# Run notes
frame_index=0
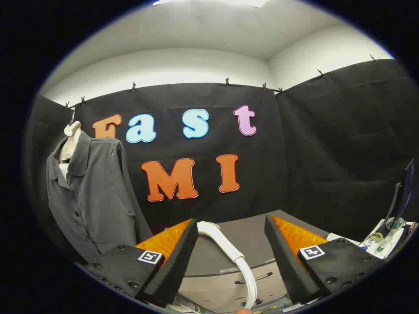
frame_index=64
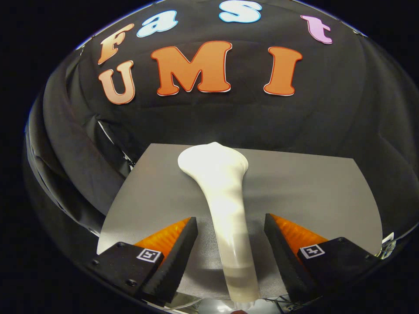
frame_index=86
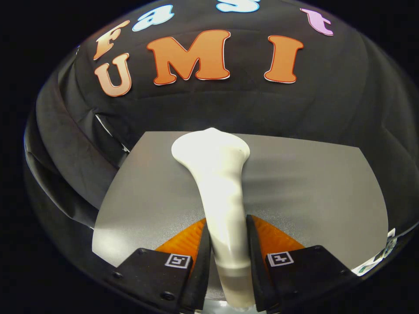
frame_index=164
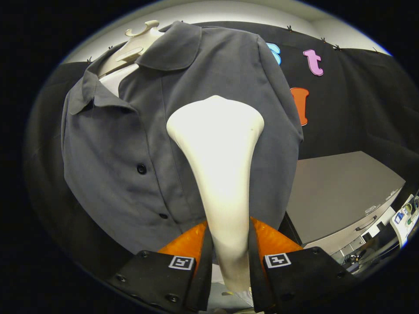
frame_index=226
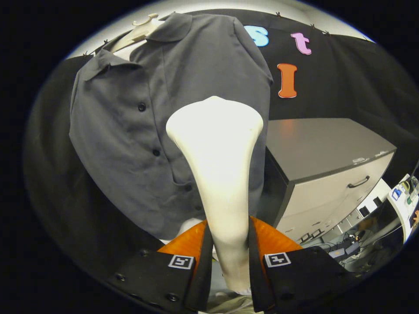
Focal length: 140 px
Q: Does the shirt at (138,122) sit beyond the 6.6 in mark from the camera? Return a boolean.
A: True
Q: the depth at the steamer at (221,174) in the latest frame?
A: 4.4 in.
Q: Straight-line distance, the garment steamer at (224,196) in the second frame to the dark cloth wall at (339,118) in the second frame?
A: 38.6 in.
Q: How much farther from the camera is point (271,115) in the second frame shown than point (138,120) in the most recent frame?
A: 19.1 in.
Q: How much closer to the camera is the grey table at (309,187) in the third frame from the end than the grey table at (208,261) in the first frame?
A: 4.4 in.
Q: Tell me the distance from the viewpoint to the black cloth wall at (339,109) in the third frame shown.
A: 22.2 in.
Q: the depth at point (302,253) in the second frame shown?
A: 2.1 in.
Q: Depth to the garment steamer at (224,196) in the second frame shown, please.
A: 6.9 in.
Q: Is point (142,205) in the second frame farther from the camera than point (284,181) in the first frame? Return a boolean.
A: False
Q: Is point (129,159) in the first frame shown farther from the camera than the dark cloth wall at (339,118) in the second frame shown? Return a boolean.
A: True
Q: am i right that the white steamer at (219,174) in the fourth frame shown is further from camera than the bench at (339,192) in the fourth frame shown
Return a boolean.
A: False
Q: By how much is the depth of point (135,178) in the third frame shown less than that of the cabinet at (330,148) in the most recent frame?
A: 1.9 in.
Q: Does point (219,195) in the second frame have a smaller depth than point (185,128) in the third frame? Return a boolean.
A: True
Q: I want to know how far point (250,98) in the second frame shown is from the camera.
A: 26.2 in.
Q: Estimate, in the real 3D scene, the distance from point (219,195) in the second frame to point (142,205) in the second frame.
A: 5.4 in.
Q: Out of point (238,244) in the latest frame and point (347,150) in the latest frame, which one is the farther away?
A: Point (347,150) in the latest frame.
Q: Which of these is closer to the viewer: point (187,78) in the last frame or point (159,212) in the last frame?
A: Point (187,78) in the last frame.
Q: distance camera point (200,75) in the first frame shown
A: 52.0 in.
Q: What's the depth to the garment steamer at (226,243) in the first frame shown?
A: 13.2 in.
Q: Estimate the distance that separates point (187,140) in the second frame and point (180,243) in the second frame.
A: 33.3 in.
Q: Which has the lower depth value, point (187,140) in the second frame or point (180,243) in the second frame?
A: Point (180,243) in the second frame.
